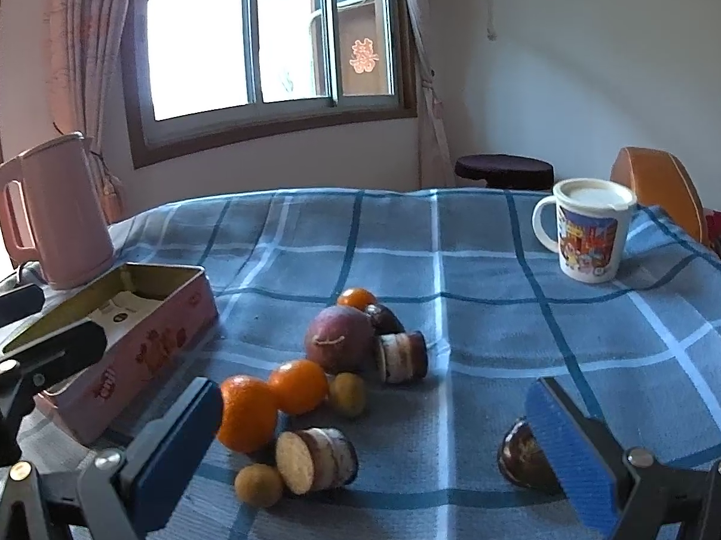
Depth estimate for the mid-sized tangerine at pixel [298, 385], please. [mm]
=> The depth is 217 millimetres.
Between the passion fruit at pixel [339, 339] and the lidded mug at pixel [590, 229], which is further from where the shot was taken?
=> The lidded mug is further.
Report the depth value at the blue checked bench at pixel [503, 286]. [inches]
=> Looks like 14.3 inches.
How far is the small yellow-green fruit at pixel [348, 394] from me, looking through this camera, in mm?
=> Looks like 217 millimetres.
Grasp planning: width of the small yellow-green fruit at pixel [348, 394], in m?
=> Best guess: 0.023 metres.
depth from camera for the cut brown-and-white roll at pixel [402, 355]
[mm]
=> 236 millimetres or so.
